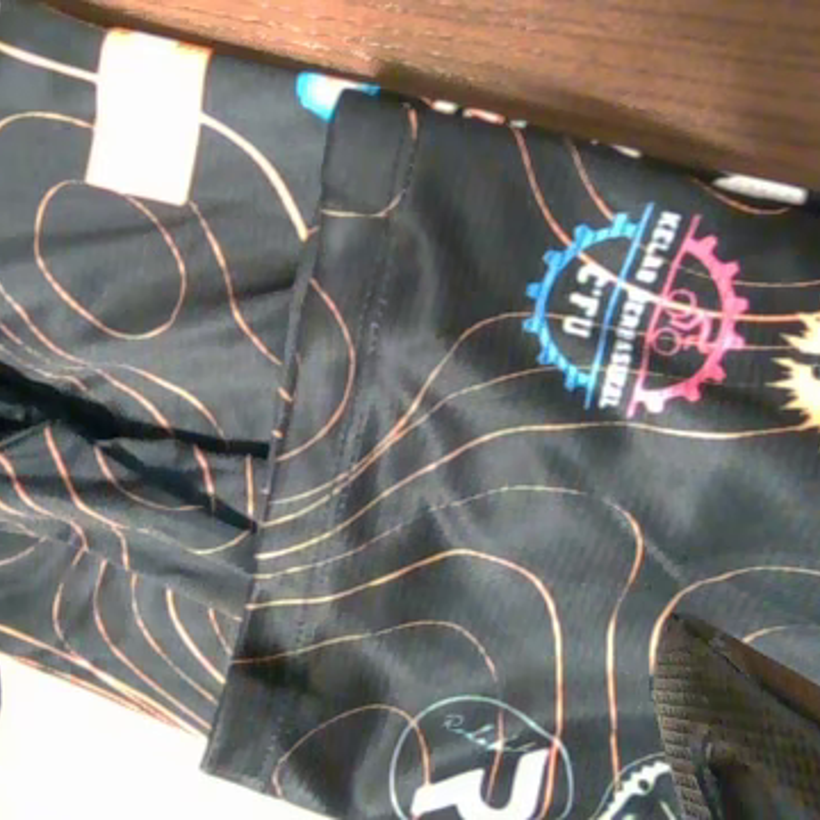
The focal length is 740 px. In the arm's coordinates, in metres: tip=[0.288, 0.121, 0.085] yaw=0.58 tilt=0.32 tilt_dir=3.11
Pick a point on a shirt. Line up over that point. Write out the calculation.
Shirt: at (511, 456)
Going straight down, the gripper lands at: (412, 473)
Gap right in the picture ≈ 0.022 m
Gap up in the picture ≈ 0.006 m
Picture right, in the arm's axes = (cos(yaw), sin(yaw)) = (cos(0.58), sin(0.58)) = (0.836, 0.548)
Picture up, in the arm's axes = (-sin(yaw), cos(yaw)) = (-0.548, 0.836)
Move = gap right · picture right + gap up · picture up = 0.022 · (0.836, 0.548) + 0.006 · (-0.548, 0.836) = (0.015, 0.017) m
Target = tip + move = (0.288, 0.121) + (0.015, 0.017) = (0.303, 0.138) m
Distance to move = √(0.015² + 0.017²) = 0.023 m
Lined up before moving (within 0.02 m)? 0.023 ≥ 0.02, so no
